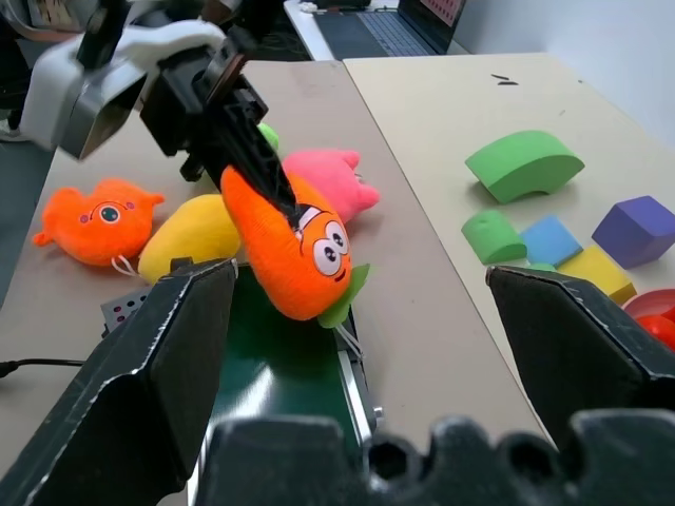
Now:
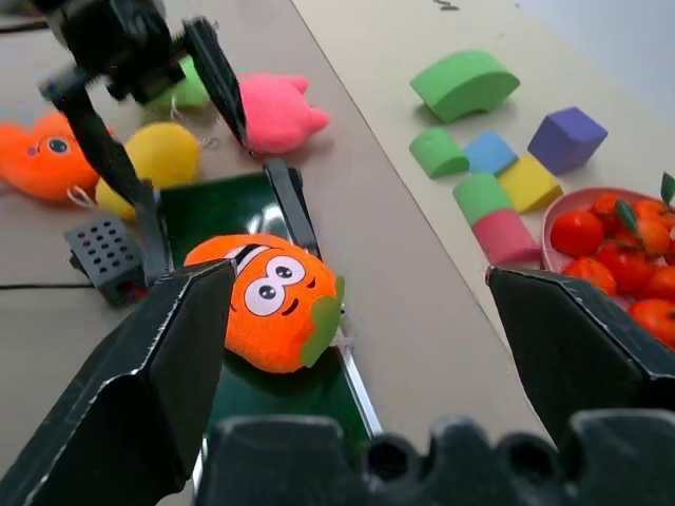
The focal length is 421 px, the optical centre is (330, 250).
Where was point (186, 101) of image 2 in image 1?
hidden
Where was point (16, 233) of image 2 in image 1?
[59, 298]
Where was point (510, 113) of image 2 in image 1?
[575, 199]
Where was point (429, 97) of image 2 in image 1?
[486, 177]
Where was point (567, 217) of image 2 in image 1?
[644, 324]
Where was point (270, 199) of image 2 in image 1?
hidden
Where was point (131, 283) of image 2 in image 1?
hidden
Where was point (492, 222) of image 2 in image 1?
hidden
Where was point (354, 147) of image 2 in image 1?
[404, 225]
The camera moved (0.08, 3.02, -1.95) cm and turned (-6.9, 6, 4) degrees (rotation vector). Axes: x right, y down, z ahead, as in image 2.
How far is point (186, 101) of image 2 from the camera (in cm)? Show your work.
Same point in image 1: hidden, so can't triangulate
Depth ≈ 43.1 cm
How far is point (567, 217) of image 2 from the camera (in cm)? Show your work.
Same point in image 1: (644, 324)
Lens distortion: small
Corrected for the turn = (644, 324) rotated by (6.9, -6, -4) degrees = (580, 251)
Shift in y = 251 - 217 = 34 px
Pixels from centre = 251 - 250 = 1 px
Depth = (focal length · move down - pixels from centre · move ahead) / shift = (421 · 3.02 - 1 · (-1.95)) / 34 = (1271.42 - (-1.95)) / 34 = 1273.37 / 34 = 37.5 cm
